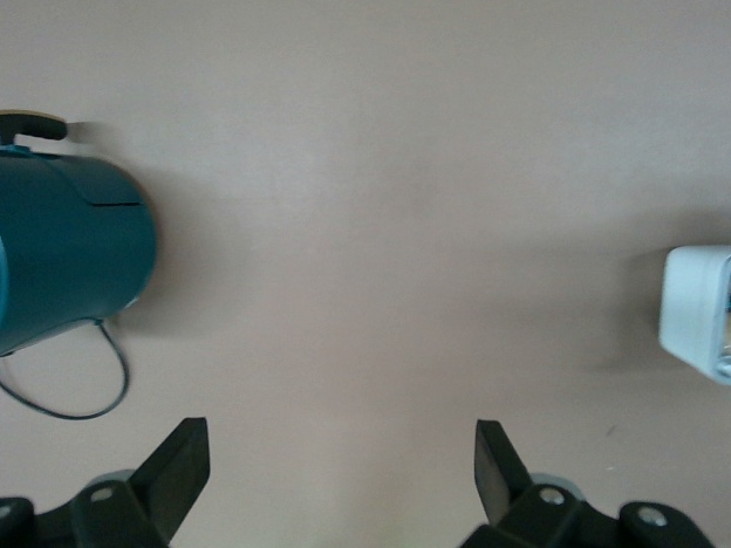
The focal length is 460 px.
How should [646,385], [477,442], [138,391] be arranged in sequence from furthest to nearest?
[138,391] → [646,385] → [477,442]

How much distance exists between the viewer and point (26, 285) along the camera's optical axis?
17.10 inches

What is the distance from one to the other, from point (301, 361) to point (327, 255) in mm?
159

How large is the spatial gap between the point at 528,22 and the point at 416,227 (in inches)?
11.39

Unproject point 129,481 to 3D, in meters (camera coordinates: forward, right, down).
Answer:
(0.115, -0.060, 0.053)

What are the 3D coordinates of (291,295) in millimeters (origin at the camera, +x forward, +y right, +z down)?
(645, -105, 31)

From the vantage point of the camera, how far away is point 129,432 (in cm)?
70.3

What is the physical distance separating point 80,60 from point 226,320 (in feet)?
1.32

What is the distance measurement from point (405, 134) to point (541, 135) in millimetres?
175

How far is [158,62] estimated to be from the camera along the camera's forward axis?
60.7 centimetres

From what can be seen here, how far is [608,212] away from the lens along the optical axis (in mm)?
589

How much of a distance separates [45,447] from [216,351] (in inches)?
13.29

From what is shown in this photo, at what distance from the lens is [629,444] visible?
63.7 centimetres

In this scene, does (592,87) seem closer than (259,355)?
Yes

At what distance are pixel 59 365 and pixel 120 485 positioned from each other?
721 millimetres

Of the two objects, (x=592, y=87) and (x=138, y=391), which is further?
(x=138, y=391)

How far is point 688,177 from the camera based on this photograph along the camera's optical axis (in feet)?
1.88

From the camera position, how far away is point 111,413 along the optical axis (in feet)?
2.30

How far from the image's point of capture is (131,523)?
0.09 m

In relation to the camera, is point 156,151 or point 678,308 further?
point 156,151

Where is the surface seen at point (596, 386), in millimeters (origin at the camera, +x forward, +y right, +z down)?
(628, 324, 159)

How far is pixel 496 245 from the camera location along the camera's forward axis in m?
0.61

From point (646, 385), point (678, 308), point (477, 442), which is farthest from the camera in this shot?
point (646, 385)
